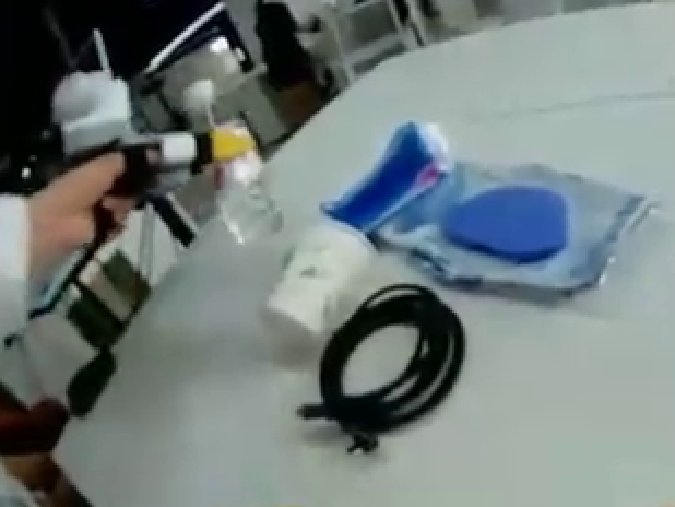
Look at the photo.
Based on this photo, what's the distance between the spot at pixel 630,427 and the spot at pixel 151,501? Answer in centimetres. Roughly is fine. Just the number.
36
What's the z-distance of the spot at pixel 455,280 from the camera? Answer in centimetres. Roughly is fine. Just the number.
32
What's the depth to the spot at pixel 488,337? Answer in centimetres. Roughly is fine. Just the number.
26
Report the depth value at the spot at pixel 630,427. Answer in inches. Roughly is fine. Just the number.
7
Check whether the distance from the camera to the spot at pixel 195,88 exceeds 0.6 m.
no
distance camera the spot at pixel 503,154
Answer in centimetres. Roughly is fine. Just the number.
44
